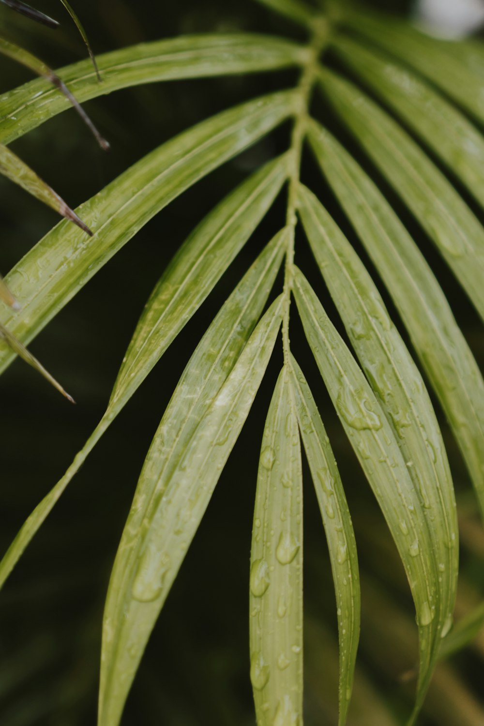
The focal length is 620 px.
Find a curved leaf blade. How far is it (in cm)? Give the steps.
Position in the image: (180, 437)
Endpoints: (100, 698), (278, 234)
Span in the image = √((278 − 100)² + (698 − 234)²) = 497 px
Physical span ≈ 16.0 cm
Distance = focal length × physical span / span in the image = 620 × 16.0 / 497 = 20.0 cm
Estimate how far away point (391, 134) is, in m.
0.296
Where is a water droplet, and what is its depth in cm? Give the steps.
Position in the image: (149, 574)
Endpoints: (143, 602), (155, 547)
Span in the image = √((155 − 143)² + (602 − 547)²) = 56 px
Physical span ≈ 1.6 cm
Distance = focal length × physical span / span in the image = 620 × 1.6 / 56 = 17.7 cm
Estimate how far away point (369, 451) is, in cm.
20.2
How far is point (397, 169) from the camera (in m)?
0.284
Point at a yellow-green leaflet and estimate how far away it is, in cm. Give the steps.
Position in the image: (393, 393)
Endpoints: (302, 186), (451, 621)
Span in the image = √((451 − 302)² + (621 − 186)²) = 460 px
Physical span ≈ 16.1 cm
Distance = focal length × physical span / span in the image = 620 × 16.1 / 460 = 21.7 cm
